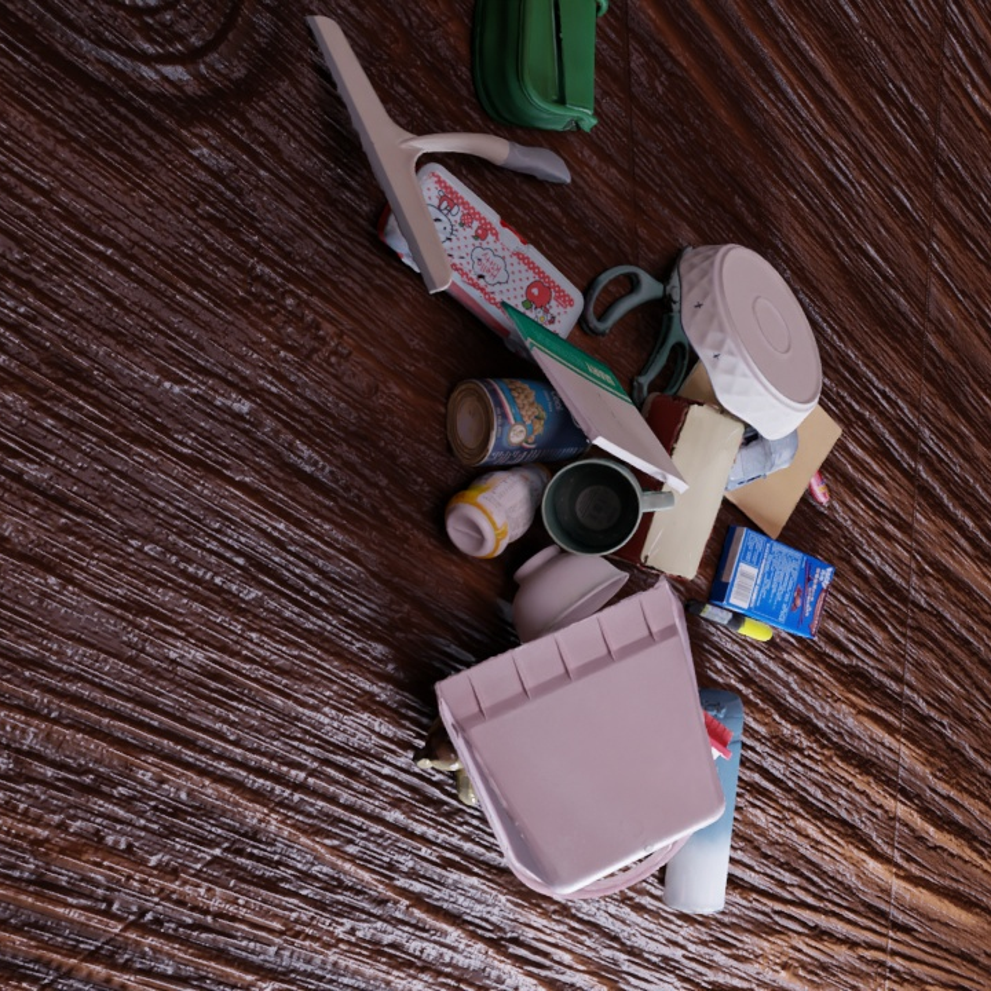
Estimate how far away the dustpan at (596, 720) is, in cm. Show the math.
Opposite edges: (447, 733), (686, 624)
True size parallel to the image plane ~ 23.1 cm
Apparent size = sqrt((686 - 447)**2 + (733 - 624)**2) = 263 px
Focal length ~ 1260 px
Distance from the camera = focal length * true size / apparent size = 1260 * 23.1 / 263 = 110.7 cm
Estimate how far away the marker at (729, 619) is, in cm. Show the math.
Opposite edges: (686, 604), (773, 637)
True size parallel to the image plane ~ 9.7 cm
Apparent size = sqrt((773 - 686)**2 + (637 - 604)**2) = 93 px
Distance from the camera = focal length * true size / apparent size = 1260 * 9.7 / 93 = 131.4 cm
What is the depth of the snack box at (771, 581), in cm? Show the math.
Opposite edges: (718, 562), (824, 601)
True size parallel to the image plane ~ 12.1 cm
Apparent size = sqrt((824 - 718)**2 + (601 - 562)**2) = 113 px
Distance from the camera = focal length * true size / apparent size = 1260 * 12.1 / 113 = 134.9 cm
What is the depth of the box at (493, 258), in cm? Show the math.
Opposite edges: (417, 170), (580, 315)
True size parallel to the image plane ~ 18.6 cm
Apparent size = sqrt((580 - 417)**2 + (315 - 170)**2) = 218 px
Distance from the camera = focal length * true size / apparent size = 1260 * 18.6 / 218 = 107.5 cm
